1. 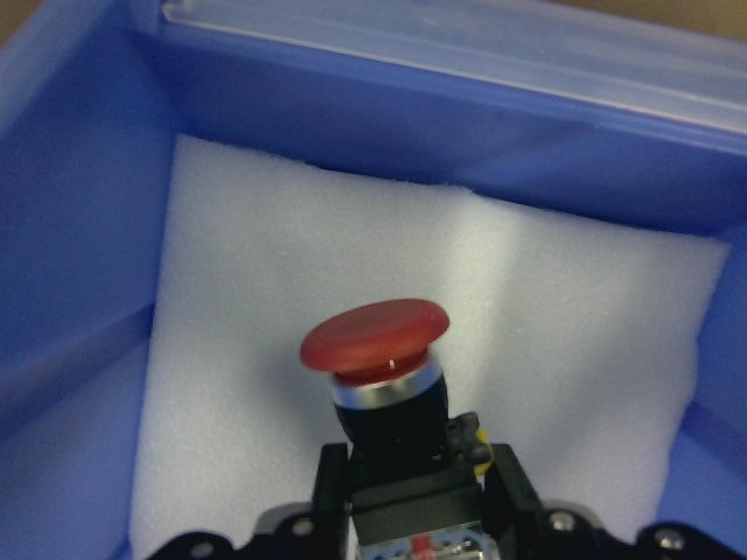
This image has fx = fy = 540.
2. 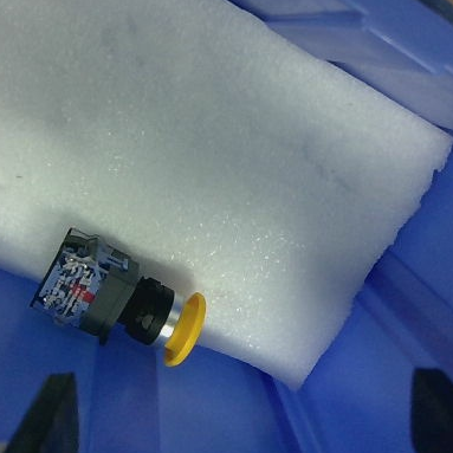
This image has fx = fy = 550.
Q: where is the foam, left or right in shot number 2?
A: left
